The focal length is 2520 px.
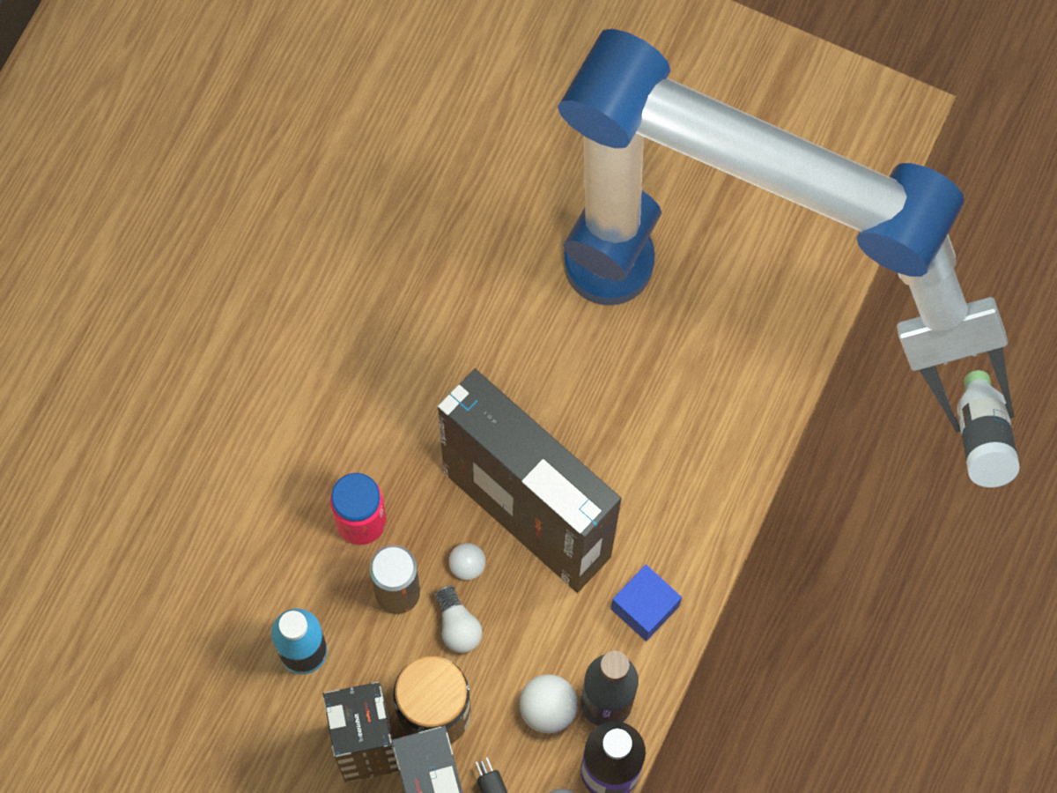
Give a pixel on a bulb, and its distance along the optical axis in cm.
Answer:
(457, 622), 289.0 cm

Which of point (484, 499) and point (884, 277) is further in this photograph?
point (884, 277)

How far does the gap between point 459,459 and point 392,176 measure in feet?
1.404

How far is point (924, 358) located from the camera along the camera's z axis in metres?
2.815

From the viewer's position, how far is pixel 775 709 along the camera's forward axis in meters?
3.624

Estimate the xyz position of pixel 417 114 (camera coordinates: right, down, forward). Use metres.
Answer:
(-0.138, -0.349, 3.120)

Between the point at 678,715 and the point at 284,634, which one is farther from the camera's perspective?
the point at 678,715

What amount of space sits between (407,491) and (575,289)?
32.0 cm

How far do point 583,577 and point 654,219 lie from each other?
0.426 metres

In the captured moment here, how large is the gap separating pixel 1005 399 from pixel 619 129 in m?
0.622

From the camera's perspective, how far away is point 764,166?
2609 millimetres

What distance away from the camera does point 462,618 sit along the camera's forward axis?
2.893 metres

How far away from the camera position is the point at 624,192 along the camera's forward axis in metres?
2.770

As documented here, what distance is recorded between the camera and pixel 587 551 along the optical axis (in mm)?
2764

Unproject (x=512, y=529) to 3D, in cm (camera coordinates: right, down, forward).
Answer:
(-1.9, 15.5, 293.7)

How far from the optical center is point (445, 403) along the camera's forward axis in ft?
8.924

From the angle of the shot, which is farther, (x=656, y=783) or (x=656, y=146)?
(x=656, y=783)

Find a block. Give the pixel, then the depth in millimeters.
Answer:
(646,603), 2886 millimeters

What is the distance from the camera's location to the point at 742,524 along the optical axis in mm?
2972
